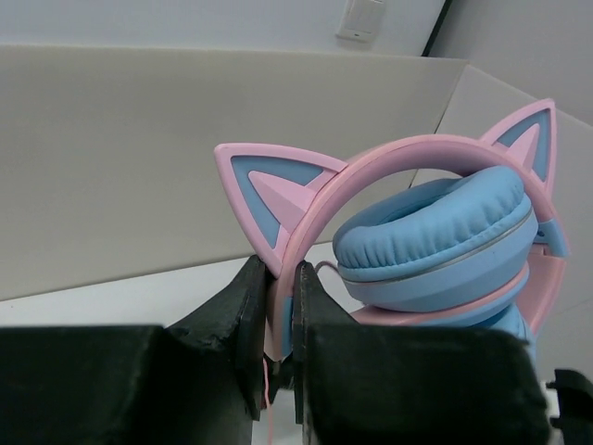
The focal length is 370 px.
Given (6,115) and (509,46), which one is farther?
(509,46)

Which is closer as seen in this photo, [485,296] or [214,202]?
[485,296]

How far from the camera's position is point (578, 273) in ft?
2.37

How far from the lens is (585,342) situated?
2.391ft

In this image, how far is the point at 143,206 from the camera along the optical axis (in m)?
0.70

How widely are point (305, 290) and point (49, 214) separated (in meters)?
0.67

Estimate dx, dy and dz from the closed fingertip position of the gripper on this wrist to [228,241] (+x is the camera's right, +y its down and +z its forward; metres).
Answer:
(-0.159, 0.021, 0.735)

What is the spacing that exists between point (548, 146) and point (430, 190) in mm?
76

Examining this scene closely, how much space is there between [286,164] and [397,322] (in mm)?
77

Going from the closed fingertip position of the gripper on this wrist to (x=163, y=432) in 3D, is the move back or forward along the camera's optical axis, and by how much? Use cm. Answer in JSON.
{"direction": "back", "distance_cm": 11.7}

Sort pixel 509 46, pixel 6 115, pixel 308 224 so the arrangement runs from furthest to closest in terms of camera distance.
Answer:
pixel 509 46 → pixel 6 115 → pixel 308 224

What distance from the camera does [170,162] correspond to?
26.07 inches

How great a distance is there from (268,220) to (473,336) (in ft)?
0.34

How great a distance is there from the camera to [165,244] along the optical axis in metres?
0.80

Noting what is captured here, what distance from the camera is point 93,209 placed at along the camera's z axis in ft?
2.15

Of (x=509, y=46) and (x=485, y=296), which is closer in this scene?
(x=485, y=296)

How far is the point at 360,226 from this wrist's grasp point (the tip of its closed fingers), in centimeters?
3.7

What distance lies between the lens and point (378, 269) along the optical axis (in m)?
0.14

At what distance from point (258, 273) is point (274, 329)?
2.1 cm

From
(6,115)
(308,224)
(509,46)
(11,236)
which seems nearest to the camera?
(308,224)

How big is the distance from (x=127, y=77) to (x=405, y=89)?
57.0 cm

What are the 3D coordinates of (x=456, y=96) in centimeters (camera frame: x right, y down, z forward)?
(39.5, -31.9, 89.3)

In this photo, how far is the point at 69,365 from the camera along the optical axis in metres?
0.03

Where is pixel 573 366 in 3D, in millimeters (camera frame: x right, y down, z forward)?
(579, 294, 753)

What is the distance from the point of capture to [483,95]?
83.3cm

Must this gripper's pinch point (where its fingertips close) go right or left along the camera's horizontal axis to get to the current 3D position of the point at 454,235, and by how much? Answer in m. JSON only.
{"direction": "right", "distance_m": 0.064}

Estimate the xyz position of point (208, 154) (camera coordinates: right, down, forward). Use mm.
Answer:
(-166, -136, 690)
